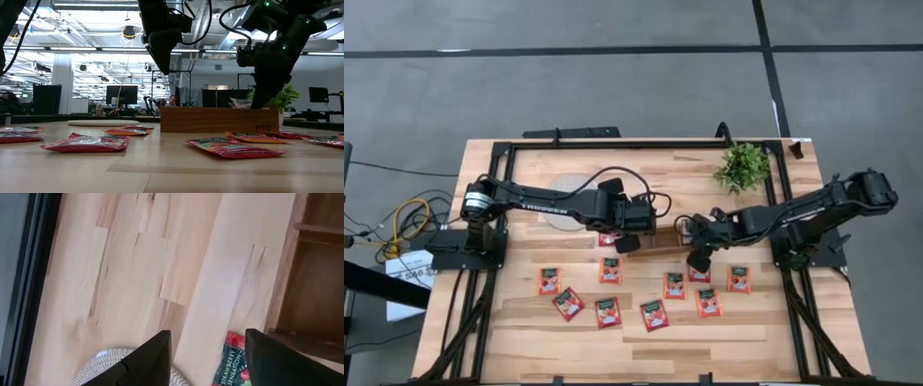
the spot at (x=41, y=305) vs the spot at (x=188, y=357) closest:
spot at (x=188, y=357)
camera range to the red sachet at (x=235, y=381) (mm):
229
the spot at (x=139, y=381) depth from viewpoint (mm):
63
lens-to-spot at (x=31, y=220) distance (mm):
355
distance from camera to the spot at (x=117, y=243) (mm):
305
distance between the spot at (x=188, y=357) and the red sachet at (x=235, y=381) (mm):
54
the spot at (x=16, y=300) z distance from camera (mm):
373
